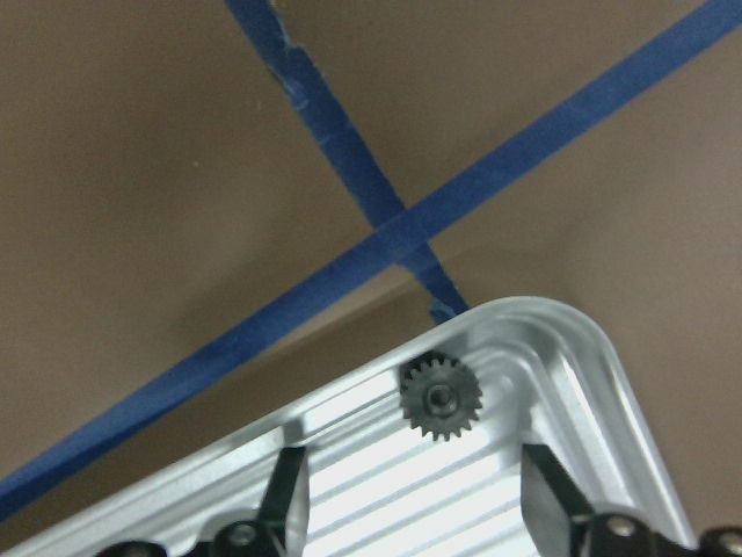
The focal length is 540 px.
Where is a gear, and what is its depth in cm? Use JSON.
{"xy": [442, 393], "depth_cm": 14.1}
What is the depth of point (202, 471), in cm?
15.0
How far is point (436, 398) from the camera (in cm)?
14.1
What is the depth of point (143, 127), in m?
0.132
